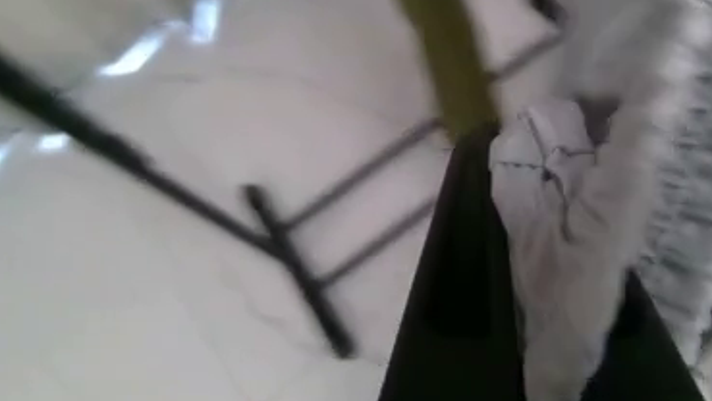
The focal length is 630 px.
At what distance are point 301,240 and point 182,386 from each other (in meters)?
0.333

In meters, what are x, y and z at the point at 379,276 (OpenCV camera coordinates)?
(0.046, 0.139, 1.160)

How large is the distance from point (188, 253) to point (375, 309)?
40.7cm

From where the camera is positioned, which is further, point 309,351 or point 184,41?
point 184,41

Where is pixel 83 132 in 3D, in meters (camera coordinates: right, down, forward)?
(-0.282, -0.073, 0.701)

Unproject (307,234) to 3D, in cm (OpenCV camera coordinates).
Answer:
(-8.7, 6.4, 123.3)

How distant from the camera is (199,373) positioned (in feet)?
3.954

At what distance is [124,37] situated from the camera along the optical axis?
147.0 cm

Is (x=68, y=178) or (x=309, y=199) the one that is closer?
(x=309, y=199)

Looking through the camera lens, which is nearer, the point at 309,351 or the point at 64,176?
the point at 309,351

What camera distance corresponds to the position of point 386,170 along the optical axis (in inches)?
48.33

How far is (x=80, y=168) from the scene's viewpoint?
1460 mm

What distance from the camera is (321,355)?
1145 millimetres

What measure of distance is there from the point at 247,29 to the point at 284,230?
51.1 cm

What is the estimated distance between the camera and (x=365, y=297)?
115.4 centimetres

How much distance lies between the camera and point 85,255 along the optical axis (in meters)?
1.373

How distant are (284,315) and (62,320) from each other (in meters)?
0.462

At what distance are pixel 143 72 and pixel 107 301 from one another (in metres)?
0.525

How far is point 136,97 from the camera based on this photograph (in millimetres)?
1483

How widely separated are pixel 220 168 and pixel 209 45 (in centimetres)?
32.4

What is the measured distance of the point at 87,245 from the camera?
138.1 cm
